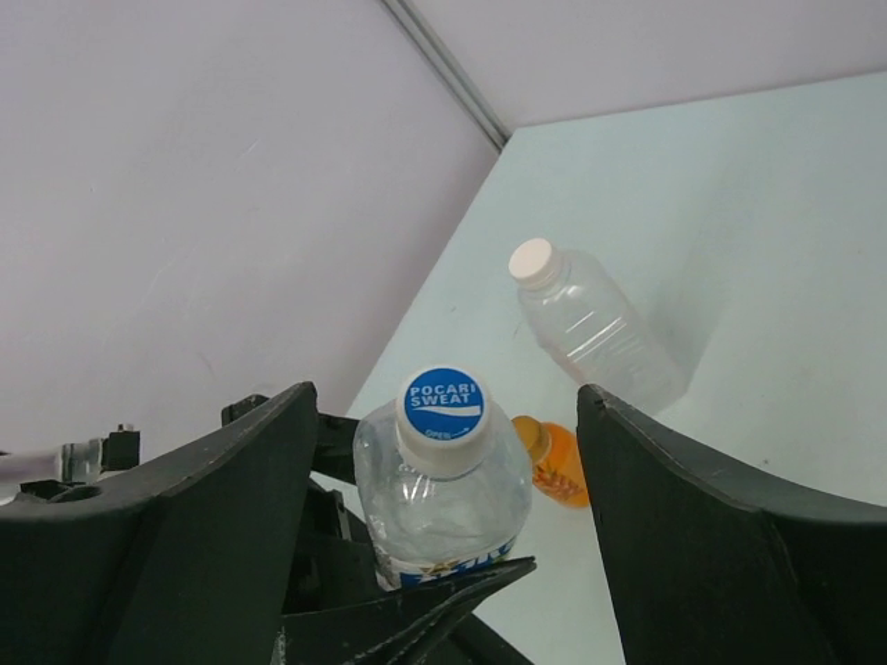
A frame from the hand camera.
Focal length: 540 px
With view-space z negative in front of the camera, would the small orange bottle near (552, 446) or the large bottle near (441, 463) have a z of greater magnitude? Answer the small orange bottle near (552, 446) or the large bottle near (441, 463). Return JSON.
=> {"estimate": "the small orange bottle"}
If you set aside whichever of the large bottle near (441, 463) and the small orange bottle near (552, 446) is farther from the camera, is the small orange bottle near (552, 446) what remains? Return JSON.
=> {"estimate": "no"}
Which word, left or right, makes 'the small orange bottle near (552, 446) is not to the ___ of the gripper' true from the camera's view? Return JSON.
=> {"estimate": "left"}
